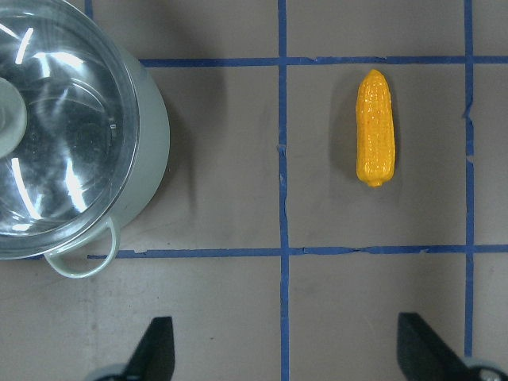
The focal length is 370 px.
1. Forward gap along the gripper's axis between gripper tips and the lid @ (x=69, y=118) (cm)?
around 26.1 cm
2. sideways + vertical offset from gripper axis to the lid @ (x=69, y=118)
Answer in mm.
221 mm to the left, then 115 mm up
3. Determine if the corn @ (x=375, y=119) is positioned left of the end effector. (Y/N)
N
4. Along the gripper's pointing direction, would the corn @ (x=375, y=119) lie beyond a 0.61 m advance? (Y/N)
N
